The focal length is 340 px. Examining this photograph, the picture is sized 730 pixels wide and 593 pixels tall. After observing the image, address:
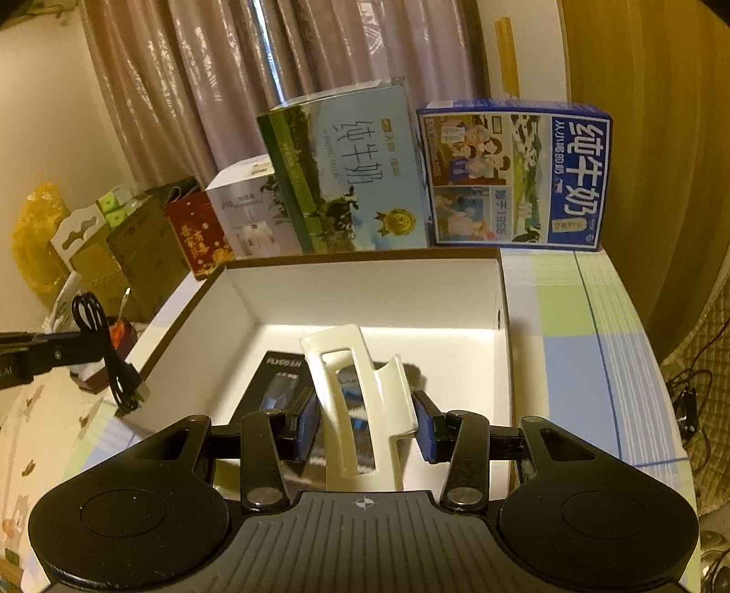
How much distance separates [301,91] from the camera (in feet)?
3.59

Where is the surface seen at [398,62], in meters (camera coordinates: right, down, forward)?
(0.118, -0.876, 0.945)

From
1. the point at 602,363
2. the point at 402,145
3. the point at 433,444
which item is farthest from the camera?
the point at 402,145

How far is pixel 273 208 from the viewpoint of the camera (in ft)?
1.59

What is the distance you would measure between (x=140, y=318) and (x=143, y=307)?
0.05 metres

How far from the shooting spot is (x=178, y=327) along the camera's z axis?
0.34 m

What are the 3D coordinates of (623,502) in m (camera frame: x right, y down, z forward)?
(0.050, 0.037, 0.044)

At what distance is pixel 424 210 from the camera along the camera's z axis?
46.3 centimetres

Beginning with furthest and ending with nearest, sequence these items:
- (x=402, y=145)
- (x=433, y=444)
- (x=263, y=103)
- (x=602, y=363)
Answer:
(x=263, y=103), (x=402, y=145), (x=602, y=363), (x=433, y=444)

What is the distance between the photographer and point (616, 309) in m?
0.36

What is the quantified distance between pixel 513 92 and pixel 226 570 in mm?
954

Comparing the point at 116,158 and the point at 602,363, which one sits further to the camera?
the point at 116,158

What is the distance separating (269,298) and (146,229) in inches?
38.53

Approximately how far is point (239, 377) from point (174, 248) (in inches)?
42.44

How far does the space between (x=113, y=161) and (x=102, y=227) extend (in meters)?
0.62

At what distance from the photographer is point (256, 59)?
3.294 feet

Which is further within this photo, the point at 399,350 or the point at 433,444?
the point at 399,350

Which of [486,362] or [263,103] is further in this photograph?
[263,103]

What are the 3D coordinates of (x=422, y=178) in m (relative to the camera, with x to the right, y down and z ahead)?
(0.078, -0.183, 0.430)

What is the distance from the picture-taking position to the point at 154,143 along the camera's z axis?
51.79 inches

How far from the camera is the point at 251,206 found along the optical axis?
1.595ft

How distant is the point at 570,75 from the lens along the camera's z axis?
1.165ft

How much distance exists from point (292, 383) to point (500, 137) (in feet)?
1.31
